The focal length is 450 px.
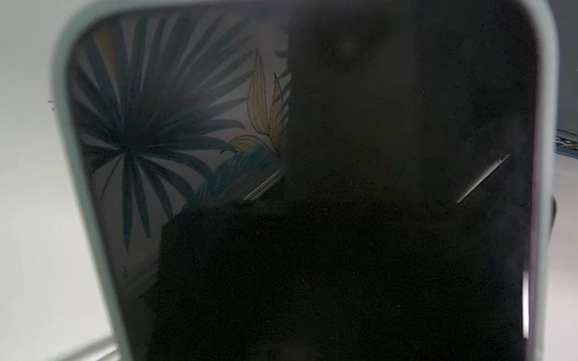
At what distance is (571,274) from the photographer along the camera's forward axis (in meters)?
0.37

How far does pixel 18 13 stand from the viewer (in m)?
0.21

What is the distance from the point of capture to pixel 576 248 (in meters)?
0.37

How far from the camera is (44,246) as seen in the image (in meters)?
0.22

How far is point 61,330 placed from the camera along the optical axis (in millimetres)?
222

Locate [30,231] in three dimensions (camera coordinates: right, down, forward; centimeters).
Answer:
(-11.5, 2.2, 21.6)

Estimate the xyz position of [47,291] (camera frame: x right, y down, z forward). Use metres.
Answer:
(-0.109, 0.048, 0.219)

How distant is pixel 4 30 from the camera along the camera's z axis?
211 millimetres

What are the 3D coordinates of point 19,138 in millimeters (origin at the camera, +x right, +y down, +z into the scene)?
(-118, -17, 214)

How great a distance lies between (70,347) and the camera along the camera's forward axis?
0.731 ft

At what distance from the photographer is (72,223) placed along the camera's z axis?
223 mm

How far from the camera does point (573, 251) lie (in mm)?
373
